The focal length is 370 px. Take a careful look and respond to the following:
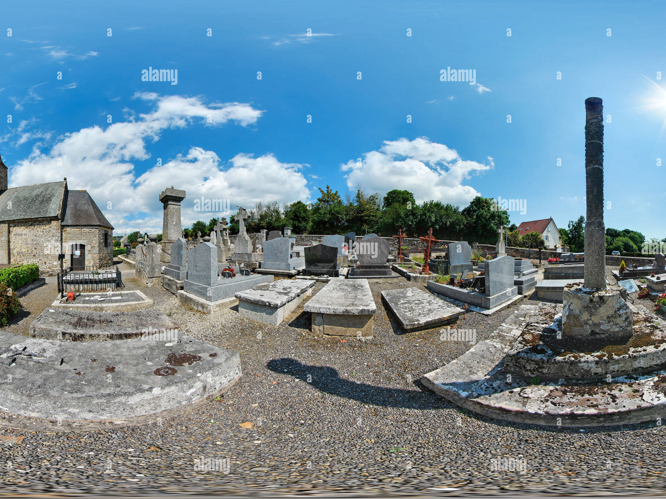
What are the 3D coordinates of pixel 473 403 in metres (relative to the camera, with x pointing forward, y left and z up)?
(4.05, -1.59, -1.73)

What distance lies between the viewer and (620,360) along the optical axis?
4.29 meters

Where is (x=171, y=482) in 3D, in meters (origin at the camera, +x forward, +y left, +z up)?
(2.99, 1.24, -1.82)

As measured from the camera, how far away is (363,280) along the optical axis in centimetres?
1122

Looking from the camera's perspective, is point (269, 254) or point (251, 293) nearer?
point (251, 293)

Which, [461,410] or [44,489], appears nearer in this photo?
[44,489]

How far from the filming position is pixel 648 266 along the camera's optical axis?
600 inches

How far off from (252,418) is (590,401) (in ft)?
11.8

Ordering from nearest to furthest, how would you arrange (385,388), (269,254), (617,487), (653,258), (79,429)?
1. (617,487)
2. (79,429)
3. (385,388)
4. (269,254)
5. (653,258)

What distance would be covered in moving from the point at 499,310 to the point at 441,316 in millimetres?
2266

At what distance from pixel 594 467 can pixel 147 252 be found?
651 inches

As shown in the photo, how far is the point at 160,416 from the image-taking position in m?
4.11

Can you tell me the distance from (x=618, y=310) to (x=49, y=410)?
6.86 meters

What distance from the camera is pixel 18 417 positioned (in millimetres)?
3977

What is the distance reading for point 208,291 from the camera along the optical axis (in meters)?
9.15

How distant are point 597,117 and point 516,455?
187 inches

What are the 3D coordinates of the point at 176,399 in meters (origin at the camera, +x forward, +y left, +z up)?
(4.30, 1.73, -1.69)

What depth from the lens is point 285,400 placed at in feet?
14.9

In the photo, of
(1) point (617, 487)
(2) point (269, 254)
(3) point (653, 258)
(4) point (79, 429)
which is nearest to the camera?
(1) point (617, 487)

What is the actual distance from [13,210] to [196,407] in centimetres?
3081

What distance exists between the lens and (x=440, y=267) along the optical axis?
14811 mm

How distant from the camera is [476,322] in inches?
304

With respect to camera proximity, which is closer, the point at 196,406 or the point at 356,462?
the point at 356,462
